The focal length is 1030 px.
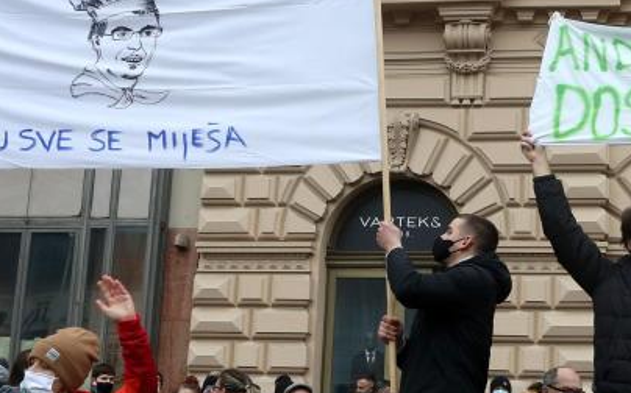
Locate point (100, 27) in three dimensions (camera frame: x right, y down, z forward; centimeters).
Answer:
(-124, -99, 656)

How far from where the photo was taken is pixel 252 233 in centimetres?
1528

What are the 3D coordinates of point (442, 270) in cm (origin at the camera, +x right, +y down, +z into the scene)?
(62, 36, 501)

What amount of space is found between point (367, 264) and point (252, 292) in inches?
66.7

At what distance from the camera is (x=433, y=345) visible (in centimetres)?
493

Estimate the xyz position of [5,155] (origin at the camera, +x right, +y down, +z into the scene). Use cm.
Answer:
(-178, -22, 648)

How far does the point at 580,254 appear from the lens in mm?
4689

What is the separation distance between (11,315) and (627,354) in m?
13.6

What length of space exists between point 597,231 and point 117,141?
8860mm

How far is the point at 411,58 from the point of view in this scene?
1522cm

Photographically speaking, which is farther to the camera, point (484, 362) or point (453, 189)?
point (453, 189)

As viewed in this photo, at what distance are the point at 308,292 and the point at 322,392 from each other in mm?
1431

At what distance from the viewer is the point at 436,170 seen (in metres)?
14.8

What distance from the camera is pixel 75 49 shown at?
6.57 metres

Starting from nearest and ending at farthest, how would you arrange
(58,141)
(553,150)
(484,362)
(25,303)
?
1. (484,362)
2. (58,141)
3. (553,150)
4. (25,303)

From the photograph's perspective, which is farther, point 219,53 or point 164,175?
point 164,175

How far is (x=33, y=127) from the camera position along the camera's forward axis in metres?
6.50

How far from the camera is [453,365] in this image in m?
4.85

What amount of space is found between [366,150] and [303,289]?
29.3ft

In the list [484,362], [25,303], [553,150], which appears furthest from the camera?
[25,303]

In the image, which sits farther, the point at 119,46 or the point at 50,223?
the point at 50,223

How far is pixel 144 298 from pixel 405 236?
4020mm

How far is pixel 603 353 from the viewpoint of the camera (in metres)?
4.51
